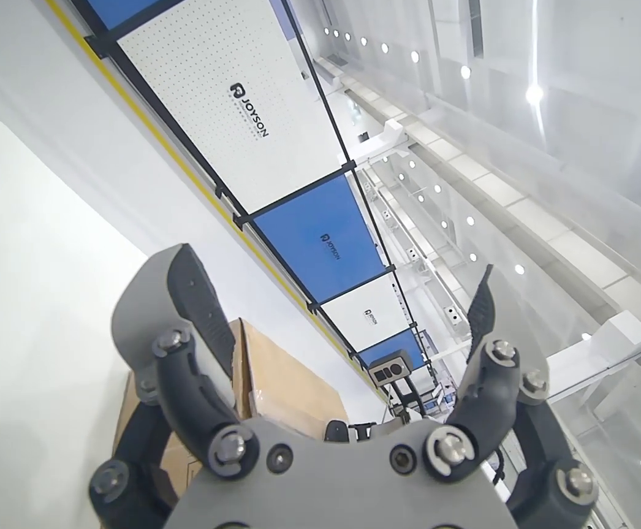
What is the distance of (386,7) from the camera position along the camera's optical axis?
6089 millimetres

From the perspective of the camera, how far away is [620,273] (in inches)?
169.85

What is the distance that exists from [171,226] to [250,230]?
110.8 centimetres

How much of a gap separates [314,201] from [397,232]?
4.904 metres

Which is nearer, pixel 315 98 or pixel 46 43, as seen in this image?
pixel 46 43

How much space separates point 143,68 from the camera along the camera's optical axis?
1.814 metres

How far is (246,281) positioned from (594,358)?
5.618 metres

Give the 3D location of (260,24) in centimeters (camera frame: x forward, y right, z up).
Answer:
(177.0, -39.1, 151.7)

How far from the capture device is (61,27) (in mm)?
1456

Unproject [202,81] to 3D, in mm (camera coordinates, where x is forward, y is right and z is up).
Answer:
(1921, -793, 1219)

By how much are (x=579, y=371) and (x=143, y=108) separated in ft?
22.051

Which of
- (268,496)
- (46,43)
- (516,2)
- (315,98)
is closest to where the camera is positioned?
(268,496)

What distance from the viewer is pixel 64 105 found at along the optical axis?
131.1 centimetres

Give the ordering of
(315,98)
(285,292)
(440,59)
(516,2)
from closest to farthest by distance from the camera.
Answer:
(315,98)
(285,292)
(516,2)
(440,59)

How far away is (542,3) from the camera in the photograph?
11.492ft

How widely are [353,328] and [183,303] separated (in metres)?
4.025

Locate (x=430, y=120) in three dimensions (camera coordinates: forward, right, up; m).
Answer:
(6.828, 2.688, 3.540)

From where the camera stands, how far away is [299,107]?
214.5 centimetres

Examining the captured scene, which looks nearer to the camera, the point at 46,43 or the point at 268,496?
the point at 268,496

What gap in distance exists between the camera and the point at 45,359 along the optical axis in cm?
29.8

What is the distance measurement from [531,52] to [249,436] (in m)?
6.167

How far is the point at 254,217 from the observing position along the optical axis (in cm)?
267.8

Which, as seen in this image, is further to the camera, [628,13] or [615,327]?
[615,327]
